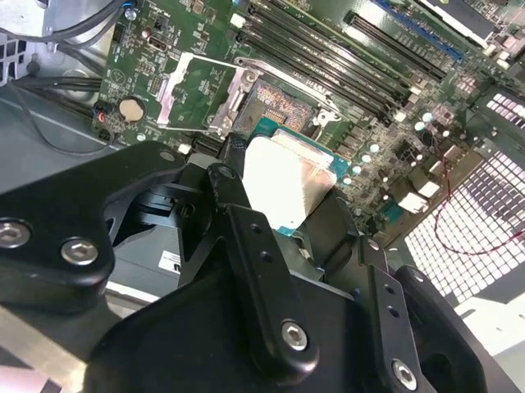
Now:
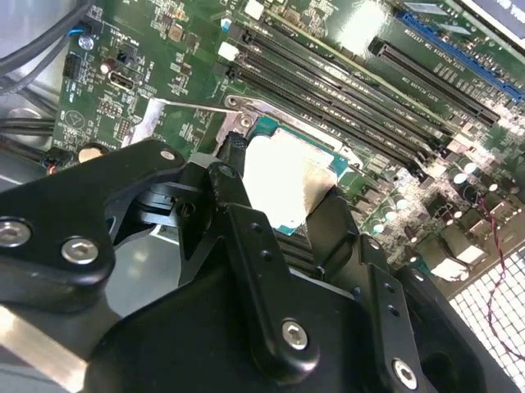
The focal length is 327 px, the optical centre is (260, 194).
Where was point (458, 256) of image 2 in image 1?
[419, 191]
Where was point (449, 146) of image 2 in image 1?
[409, 99]
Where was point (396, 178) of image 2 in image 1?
[370, 127]
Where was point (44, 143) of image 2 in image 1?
[90, 98]
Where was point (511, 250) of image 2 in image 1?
[459, 183]
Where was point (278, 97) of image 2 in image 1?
[275, 58]
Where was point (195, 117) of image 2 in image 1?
[211, 75]
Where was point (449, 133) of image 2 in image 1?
[408, 86]
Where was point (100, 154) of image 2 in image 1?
[136, 105]
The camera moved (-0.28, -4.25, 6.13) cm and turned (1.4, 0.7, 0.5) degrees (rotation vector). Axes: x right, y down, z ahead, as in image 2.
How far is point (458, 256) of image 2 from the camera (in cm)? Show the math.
Match in image 1: (419, 191)
Lens distortion: small
Corrected for the turn = (419, 191) rotated by (-1.4, -0.7, -0.5) degrees = (414, 198)
Disparity in y = 198 − 256 = -58 px
Pixels from centre = 198 − 194 = 4 px
Depth = (focal length × move down − pixels from centre × move ahead) ÷ disparity = (327 × (-4.25) − 4 × 6.13) ÷ (-58) = (-1389.75 − 24.52) ÷ (-58) = -1414.27 ÷ (-58) = 24.4 cm
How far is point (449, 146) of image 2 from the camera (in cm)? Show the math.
Match in image 1: (409, 99)
Lens distortion: small
Corrected for the turn = (409, 99) rotated by (-1.4, -0.7, -0.5) degrees = (402, 107)
Disparity in x = 402 − 449 = -47 px
Pixels from centre = 402 − 260 = 142 px
Depth = (focal length × move right − pixels from centre × move ahead) ÷ disparity = (327 × (-0.28) − 142 × 6.13) ÷ (-47) = (-91.56 − 870.46) ÷ (-47) = -962.02 ÷ (-47) = 20.5 cm
